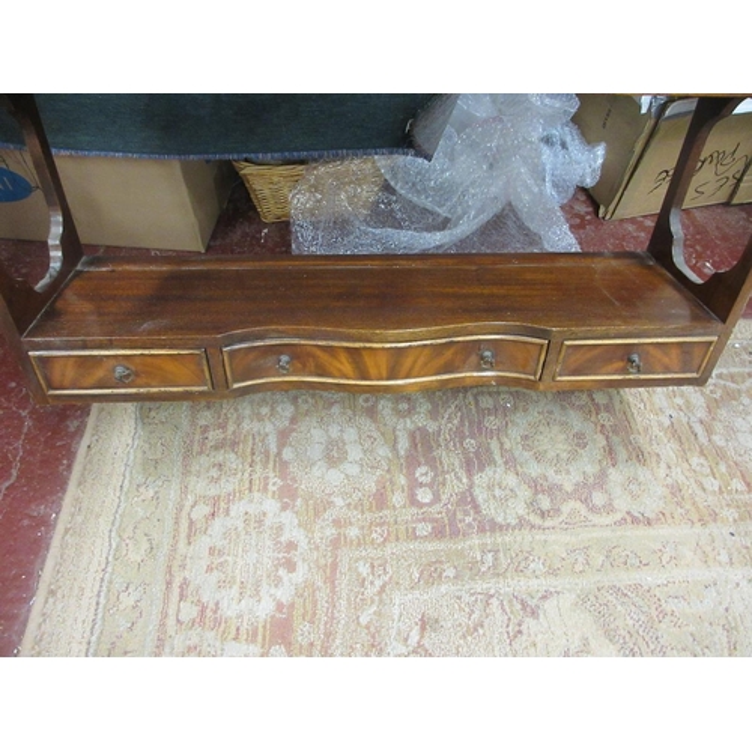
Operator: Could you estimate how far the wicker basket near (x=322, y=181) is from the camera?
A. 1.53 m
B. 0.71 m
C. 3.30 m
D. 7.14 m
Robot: A
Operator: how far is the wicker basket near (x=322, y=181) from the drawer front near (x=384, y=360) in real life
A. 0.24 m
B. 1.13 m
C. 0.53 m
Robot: C
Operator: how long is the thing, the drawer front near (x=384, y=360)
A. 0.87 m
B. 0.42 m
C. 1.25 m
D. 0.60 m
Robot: B
